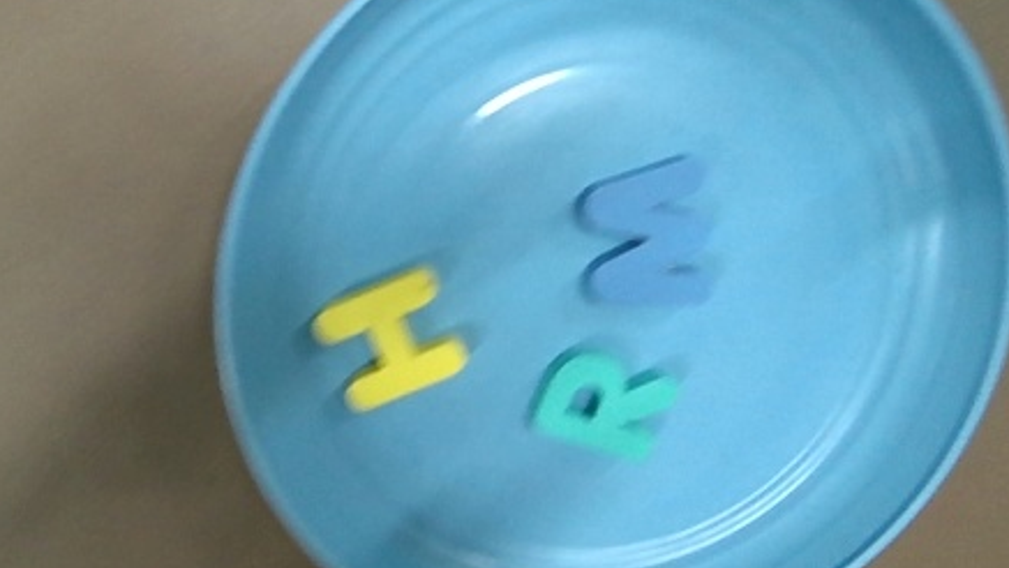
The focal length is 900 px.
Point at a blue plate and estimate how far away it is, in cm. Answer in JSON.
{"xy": [834, 506], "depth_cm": 24.3}
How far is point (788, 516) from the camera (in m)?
0.247
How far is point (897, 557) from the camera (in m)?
0.268
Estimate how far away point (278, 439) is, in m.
0.222
